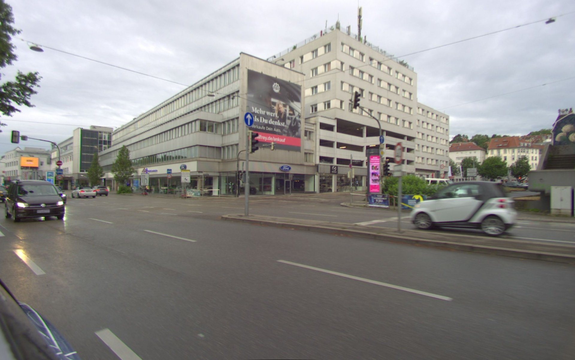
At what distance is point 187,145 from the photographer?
43645 millimetres

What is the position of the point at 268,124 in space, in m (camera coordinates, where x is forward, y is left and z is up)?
(42.33, 2.08, 7.52)

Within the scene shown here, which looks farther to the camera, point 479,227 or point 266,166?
point 266,166

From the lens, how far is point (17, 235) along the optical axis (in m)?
9.39

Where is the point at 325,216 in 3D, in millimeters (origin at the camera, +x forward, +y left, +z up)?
(14111, -2013, -1719)

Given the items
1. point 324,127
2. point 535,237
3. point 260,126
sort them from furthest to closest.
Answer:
1. point 324,127
2. point 260,126
3. point 535,237

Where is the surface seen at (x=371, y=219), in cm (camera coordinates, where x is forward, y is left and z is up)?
(1304, -385, -170)

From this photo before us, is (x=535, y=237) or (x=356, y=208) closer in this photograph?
(x=535, y=237)

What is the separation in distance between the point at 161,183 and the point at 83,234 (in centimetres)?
5759

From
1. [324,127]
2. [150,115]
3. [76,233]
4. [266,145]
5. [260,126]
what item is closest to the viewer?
[76,233]

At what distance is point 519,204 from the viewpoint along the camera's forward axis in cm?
787

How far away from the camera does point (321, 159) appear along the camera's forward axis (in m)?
53.0

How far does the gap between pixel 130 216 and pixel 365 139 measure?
4950 cm

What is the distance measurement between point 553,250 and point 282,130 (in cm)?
3948

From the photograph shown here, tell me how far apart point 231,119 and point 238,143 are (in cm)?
407

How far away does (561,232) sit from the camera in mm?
7358

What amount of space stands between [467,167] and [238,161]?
38165 mm

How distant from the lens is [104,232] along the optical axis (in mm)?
9701

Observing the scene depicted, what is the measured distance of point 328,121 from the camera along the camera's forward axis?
165ft

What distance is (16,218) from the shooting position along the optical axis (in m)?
13.2

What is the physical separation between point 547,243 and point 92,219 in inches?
626

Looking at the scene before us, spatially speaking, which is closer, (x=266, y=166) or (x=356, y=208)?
(x=356, y=208)

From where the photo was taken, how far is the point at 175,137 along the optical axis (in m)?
48.0
